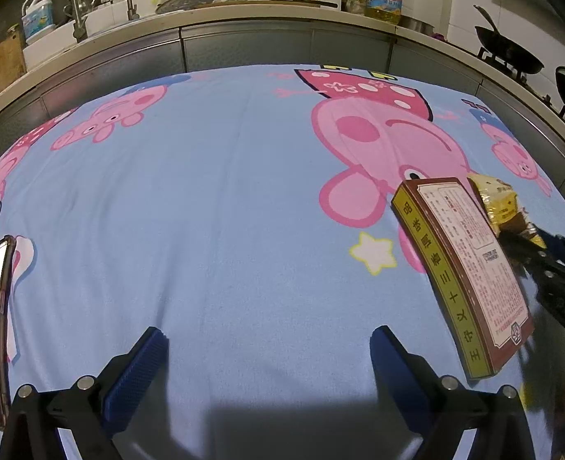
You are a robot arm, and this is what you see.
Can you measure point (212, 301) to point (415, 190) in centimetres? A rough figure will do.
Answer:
roughly 13 centimetres
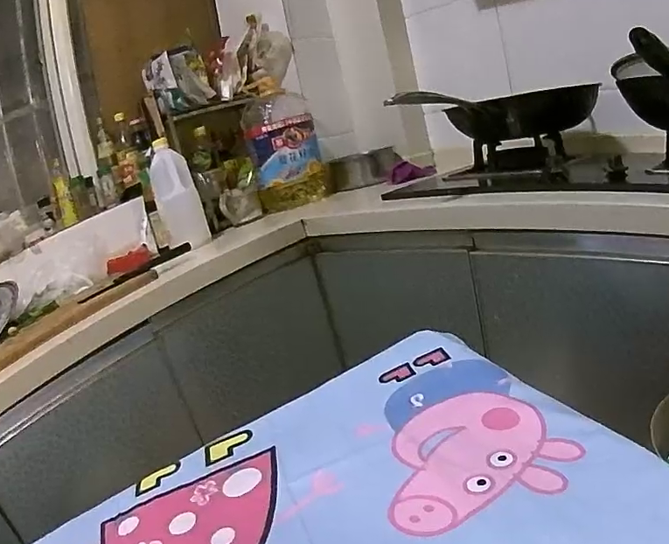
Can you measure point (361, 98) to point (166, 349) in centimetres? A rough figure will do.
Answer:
roughly 90 centimetres
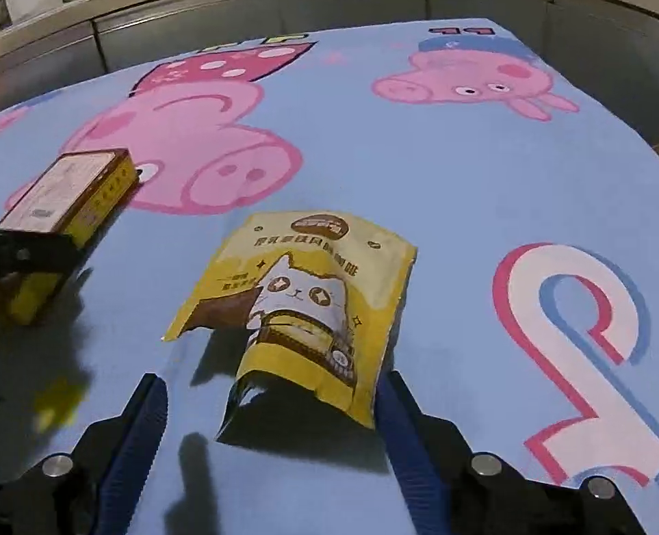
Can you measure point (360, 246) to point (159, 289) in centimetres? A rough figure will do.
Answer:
roughly 9 centimetres
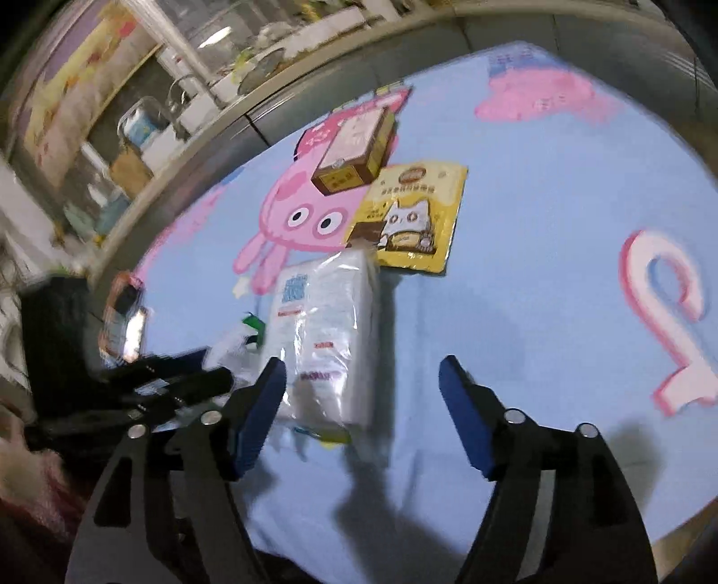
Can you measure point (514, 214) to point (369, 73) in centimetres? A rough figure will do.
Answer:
roughly 78 centimetres
